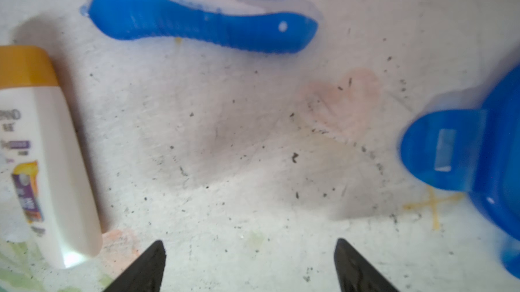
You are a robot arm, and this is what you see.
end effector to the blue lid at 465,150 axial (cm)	1.2
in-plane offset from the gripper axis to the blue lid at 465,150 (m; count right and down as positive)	0.094, -0.045
